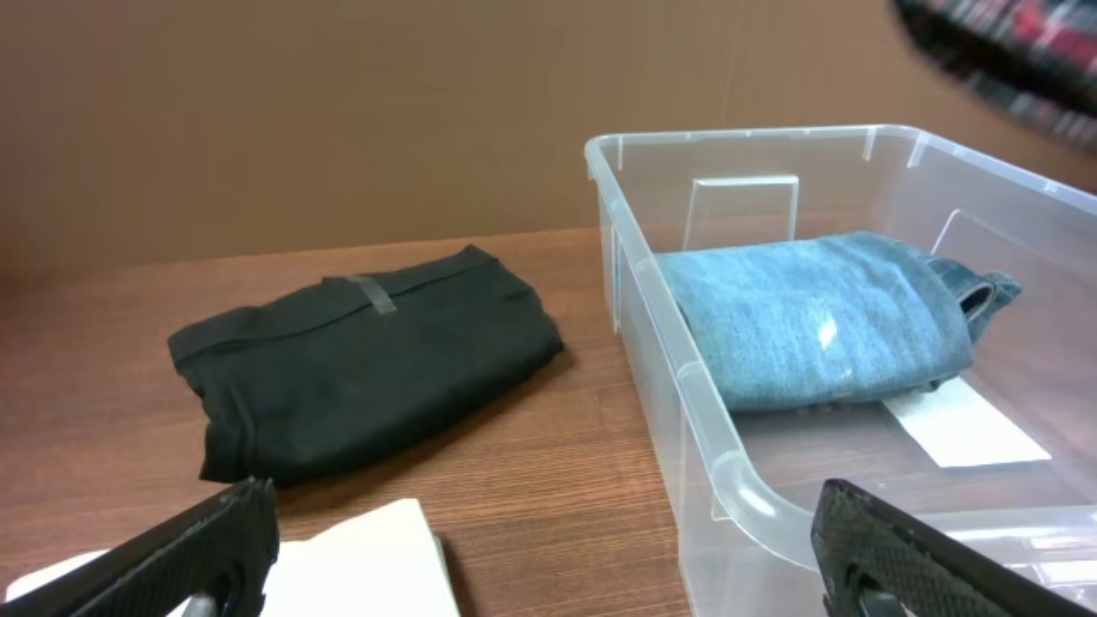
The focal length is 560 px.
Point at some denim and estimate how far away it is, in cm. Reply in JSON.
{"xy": [835, 317], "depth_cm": 34.5}
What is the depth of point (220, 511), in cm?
8.0
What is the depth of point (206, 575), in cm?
7.6
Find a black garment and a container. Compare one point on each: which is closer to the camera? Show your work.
Black garment: at (333, 377), depth ~ 34.4 cm
Container: at (710, 189), depth ~ 46.6 cm
Compare the depths: 34.4 < 46.6
Closer: black garment
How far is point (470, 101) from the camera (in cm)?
54.5
